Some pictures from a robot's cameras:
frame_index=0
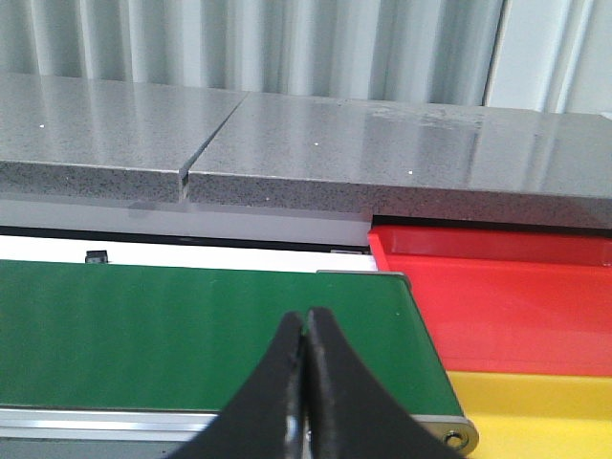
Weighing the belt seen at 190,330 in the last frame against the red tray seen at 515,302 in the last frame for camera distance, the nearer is the belt.
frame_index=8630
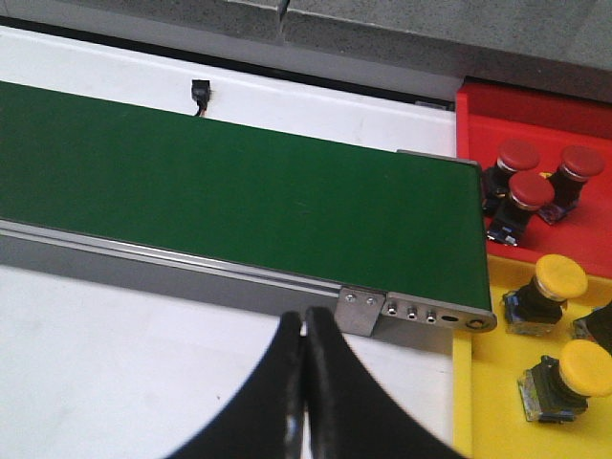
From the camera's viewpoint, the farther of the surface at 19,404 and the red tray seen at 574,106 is the red tray seen at 574,106.
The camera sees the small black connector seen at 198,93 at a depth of 55.0 centimeters.
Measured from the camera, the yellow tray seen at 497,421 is 35.7 centimeters away.
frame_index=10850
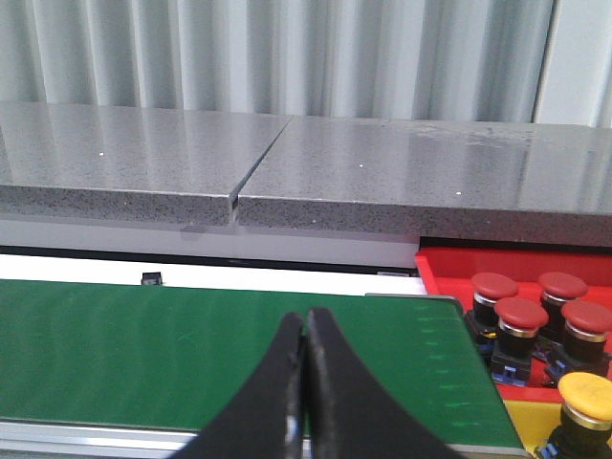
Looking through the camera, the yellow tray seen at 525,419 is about 33.7 centimeters away.
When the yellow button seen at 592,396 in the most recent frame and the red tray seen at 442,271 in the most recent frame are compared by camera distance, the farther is the red tray.
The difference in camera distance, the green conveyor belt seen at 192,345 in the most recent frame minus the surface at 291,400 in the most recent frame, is 25.0 centimeters.
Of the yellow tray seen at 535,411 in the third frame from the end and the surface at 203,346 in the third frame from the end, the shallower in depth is the surface at 203,346 in the third frame from the end.
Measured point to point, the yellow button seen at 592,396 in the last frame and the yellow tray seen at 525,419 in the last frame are 7.2 centimeters apart.
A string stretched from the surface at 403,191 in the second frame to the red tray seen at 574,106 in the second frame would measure 28.6 centimeters.
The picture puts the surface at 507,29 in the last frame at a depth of 102.9 centimeters.
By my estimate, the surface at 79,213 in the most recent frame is 56.6 centimeters from the camera.
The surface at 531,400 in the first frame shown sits 34.7 centimeters from the camera.
